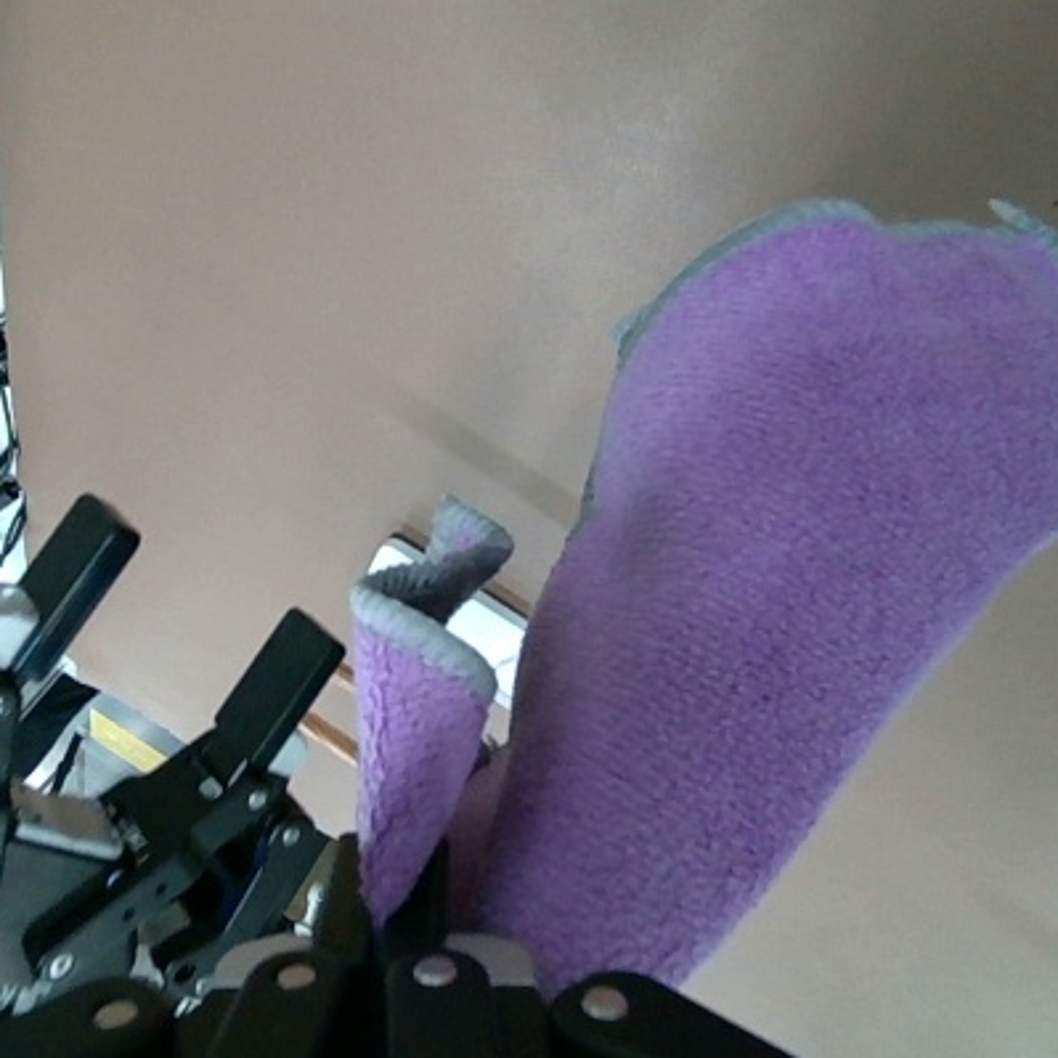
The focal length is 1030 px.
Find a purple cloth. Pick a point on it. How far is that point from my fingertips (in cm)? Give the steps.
Where the fingertips would meet: pixel (395, 884), depth ≈ 16.4 cm
Purple cloth: pixel (860, 414), depth ≈ 17.2 cm
Ahead = object depth - fingertip depth = 17.2 - 16.4 = 0.8 cm
Right of the fingertips ≈ 7.7 cm
Down from the fingertips ≈ -7.6 cm
Total distance = √(ahead² + right² + down²) = √(0.8² + 7.7² + (-7.6)²) = 10.8 cm
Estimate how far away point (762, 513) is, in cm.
16.5
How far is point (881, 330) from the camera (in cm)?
17.9
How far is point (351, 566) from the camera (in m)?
0.78
